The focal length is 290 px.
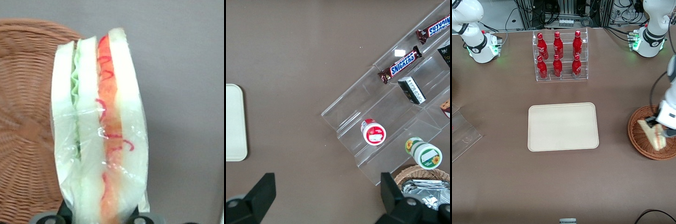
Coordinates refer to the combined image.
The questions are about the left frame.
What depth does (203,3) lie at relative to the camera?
390mm

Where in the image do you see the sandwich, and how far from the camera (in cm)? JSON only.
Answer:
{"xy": [102, 149], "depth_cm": 14.6}

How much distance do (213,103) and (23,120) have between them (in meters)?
0.272

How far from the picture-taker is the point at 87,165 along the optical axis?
14.3cm

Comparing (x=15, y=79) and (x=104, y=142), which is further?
(x=15, y=79)

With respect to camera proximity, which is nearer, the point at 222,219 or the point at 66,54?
the point at 66,54

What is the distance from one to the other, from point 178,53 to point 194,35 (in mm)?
35

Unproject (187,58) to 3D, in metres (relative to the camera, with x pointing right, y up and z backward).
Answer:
(0.107, 0.076, -0.400)

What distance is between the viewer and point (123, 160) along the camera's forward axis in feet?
0.468

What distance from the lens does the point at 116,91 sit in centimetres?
16.0

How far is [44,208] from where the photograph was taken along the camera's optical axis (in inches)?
16.45

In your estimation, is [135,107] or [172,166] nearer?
[135,107]

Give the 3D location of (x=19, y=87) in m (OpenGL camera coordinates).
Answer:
(-0.128, 0.034, -0.402)

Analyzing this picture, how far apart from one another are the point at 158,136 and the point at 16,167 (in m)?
0.210

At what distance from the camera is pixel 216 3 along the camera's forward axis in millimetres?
389

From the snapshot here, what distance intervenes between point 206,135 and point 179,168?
0.203 ft

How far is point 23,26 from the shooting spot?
0.347m

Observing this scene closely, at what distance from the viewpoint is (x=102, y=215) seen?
13.2cm
